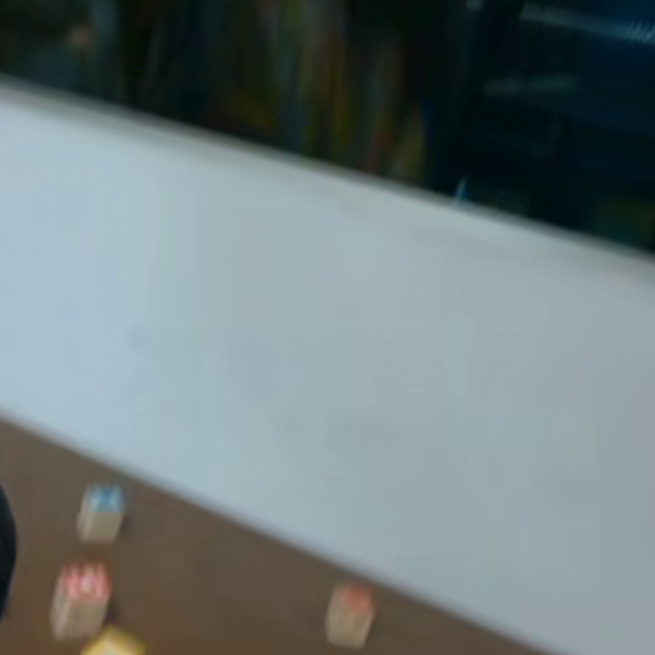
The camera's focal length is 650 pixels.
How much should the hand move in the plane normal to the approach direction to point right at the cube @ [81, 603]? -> 174 mm to the left and 309 mm down should do it.
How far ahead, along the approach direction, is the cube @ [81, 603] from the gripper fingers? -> The cube @ [81, 603]: 244 mm.
